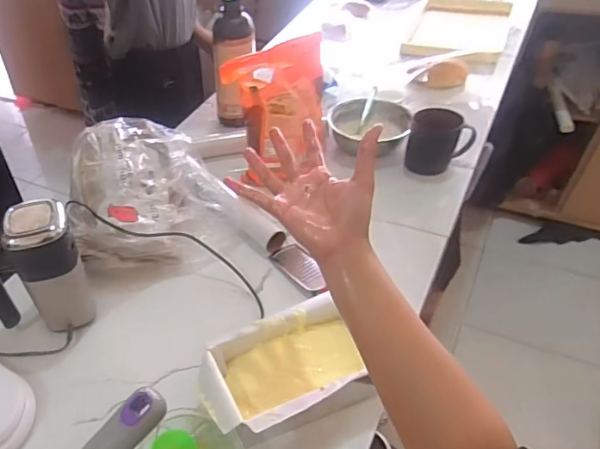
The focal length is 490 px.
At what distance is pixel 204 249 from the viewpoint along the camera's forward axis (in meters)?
0.758

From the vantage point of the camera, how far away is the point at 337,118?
43.29 inches

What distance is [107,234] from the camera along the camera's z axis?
704 millimetres

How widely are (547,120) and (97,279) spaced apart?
1.846 m

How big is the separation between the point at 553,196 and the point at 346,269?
192.5 cm

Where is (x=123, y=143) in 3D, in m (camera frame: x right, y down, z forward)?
(-0.289, -0.131, 0.772)

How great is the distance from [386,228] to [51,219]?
1.664ft

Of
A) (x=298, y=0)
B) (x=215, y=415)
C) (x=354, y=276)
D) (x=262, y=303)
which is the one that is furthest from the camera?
(x=298, y=0)

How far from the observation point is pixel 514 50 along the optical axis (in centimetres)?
140.3

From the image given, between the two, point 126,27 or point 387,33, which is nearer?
point 126,27

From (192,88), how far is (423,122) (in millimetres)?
687

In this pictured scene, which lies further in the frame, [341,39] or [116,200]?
[341,39]

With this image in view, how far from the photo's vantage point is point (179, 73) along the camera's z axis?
52.13 inches

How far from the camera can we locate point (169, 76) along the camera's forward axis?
1.290 meters

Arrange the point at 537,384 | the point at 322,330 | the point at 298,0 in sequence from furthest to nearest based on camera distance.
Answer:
the point at 298,0
the point at 537,384
the point at 322,330

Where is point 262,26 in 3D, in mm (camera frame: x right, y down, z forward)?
(-177, -776, 2066)

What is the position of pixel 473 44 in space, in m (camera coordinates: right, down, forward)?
(0.404, -0.435, 1.406)

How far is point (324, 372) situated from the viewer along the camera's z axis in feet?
1.904

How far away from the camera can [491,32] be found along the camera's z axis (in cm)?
144.2

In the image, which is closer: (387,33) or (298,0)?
(387,33)

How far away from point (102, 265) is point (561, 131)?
5.726 ft

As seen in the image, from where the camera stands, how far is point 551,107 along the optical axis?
2054 mm

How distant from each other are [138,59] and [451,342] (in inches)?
51.54
